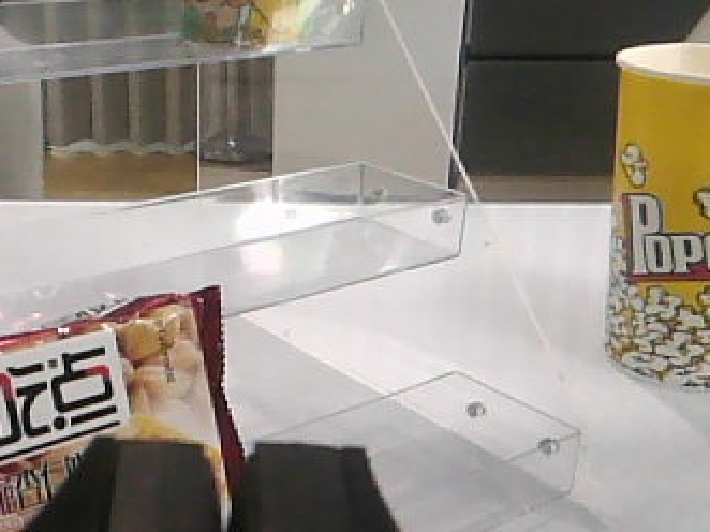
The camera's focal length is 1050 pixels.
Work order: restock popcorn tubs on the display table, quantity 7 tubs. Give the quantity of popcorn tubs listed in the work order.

7 tubs

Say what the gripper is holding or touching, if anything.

possibly touching the snack packet

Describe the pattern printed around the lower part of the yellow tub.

white popcorn pieces

Camera-to-dark brown snack packet seen at (37,434) range?

0.334 metres

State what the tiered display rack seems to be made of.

It seems to be made of clear plastic, such as acrylic.

